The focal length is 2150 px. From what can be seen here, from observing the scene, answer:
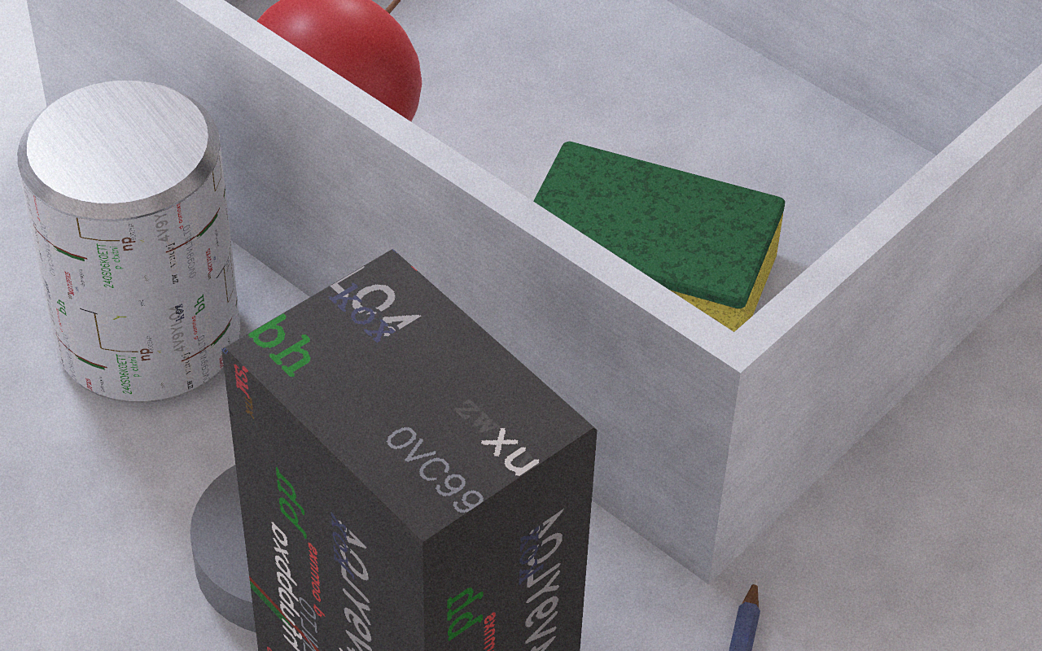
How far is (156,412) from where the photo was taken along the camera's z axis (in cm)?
84.5

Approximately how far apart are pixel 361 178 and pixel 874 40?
26.0 cm

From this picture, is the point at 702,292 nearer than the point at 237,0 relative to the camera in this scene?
Yes

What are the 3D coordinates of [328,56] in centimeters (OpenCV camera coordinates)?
(-7.5, -10.5, 84.0)

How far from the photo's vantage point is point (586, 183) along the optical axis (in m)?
0.884

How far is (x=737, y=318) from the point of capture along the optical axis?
0.850 metres

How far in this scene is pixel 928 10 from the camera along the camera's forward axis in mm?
905

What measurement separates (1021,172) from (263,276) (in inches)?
12.21

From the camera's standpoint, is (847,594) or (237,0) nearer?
(847,594)

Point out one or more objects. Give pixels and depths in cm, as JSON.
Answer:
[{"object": "can", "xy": [132, 238], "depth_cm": 77.6}]

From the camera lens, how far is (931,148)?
37.37 inches

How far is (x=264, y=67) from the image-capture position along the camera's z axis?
80.9 centimetres

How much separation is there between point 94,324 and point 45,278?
26mm

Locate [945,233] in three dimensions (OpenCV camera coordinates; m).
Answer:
(0.156, -0.034, 0.792)

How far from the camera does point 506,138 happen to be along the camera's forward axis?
0.950 m

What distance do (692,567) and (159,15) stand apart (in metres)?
0.299

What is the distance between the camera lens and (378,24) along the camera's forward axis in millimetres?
852

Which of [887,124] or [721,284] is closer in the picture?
[721,284]
